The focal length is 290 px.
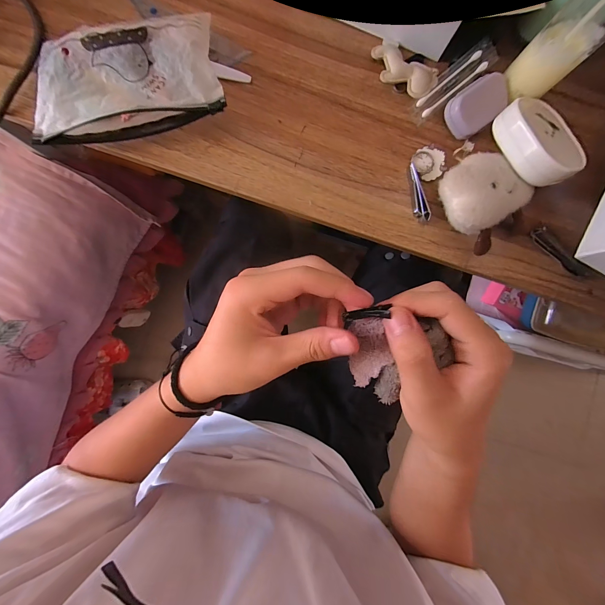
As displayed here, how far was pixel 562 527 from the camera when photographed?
1.128 m

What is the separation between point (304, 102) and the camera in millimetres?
283

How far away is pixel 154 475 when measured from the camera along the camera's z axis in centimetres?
37.9

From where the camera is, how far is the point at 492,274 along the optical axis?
283 mm

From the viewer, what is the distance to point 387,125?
0.940 ft

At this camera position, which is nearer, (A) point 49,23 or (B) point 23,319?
(A) point 49,23

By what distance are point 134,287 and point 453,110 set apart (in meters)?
0.714

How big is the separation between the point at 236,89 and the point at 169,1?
4.46 inches

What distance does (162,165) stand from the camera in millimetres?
274

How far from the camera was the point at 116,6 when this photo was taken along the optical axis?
28.0 cm

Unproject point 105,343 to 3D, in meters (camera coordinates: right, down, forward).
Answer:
(-0.490, 0.103, 0.711)

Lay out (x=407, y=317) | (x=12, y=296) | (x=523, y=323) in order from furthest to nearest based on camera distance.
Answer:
(x=12, y=296) → (x=523, y=323) → (x=407, y=317)

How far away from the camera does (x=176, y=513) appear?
0.260 metres

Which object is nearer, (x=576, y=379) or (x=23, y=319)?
(x=23, y=319)

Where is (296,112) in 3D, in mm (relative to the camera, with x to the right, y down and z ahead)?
(-6, -187, 282)

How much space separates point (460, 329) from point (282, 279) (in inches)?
4.29

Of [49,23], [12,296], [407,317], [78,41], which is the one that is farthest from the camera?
[12,296]

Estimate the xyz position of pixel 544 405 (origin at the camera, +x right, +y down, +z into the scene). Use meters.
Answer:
(0.993, 0.421, 1.172)

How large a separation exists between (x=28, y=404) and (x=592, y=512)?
5.836 ft

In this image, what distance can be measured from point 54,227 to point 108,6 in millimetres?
324

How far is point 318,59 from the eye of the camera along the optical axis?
0.943 ft

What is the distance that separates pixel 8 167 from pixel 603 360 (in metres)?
0.903

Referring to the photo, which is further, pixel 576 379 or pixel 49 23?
pixel 576 379
